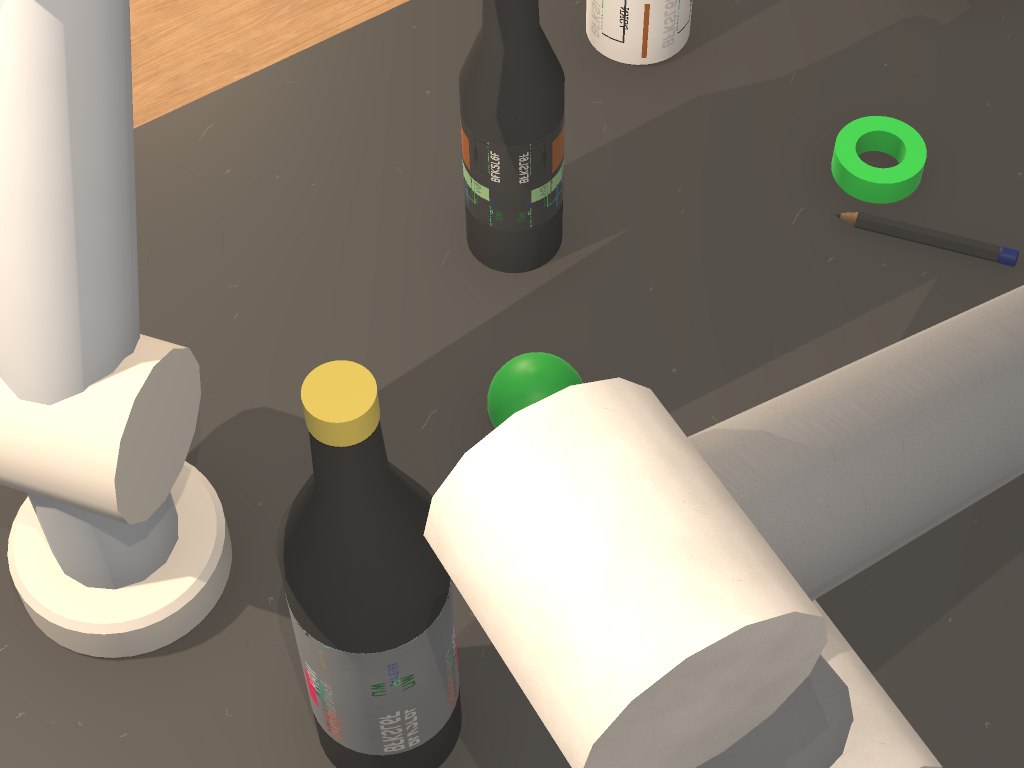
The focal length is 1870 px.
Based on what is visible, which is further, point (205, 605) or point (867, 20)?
point (867, 20)

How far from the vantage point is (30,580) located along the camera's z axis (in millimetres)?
990

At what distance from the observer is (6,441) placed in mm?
872

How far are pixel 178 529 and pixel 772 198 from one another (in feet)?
1.42

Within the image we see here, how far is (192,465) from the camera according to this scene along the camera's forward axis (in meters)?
1.07

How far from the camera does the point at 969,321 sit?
80.8cm

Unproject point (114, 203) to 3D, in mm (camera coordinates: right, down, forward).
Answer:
(-174, -79, 817)

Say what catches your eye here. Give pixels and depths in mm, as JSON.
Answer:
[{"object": "bottle", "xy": [367, 589], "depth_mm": 799}]

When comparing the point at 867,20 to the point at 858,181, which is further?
the point at 867,20

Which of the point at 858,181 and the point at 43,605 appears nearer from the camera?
the point at 43,605

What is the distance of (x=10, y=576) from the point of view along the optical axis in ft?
3.38

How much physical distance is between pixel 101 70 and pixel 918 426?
14.26 inches

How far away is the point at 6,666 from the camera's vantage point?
3.281 ft

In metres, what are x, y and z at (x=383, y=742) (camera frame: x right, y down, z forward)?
(-0.063, 0.175, 0.913)

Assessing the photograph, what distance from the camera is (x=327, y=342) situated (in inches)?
44.16

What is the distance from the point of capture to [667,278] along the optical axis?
1147mm

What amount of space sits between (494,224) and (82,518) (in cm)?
32.1

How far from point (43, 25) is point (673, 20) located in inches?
22.16
